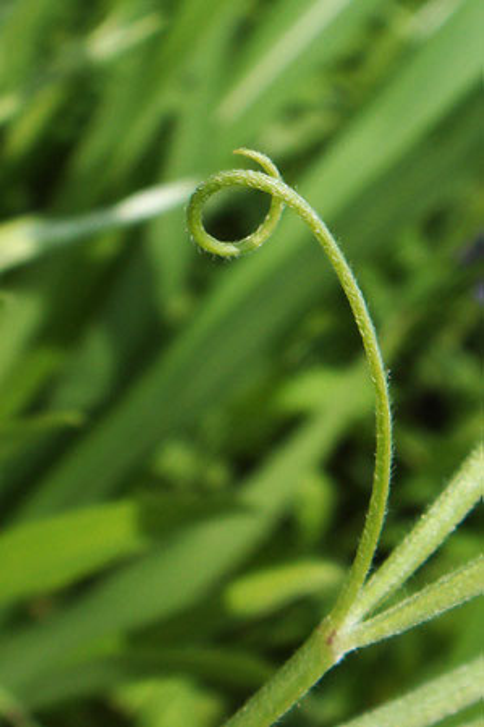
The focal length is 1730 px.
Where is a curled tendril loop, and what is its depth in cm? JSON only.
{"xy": [360, 318], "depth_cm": 9.7}
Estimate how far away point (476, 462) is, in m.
0.102
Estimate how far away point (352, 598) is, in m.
0.099
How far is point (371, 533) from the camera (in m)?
0.098
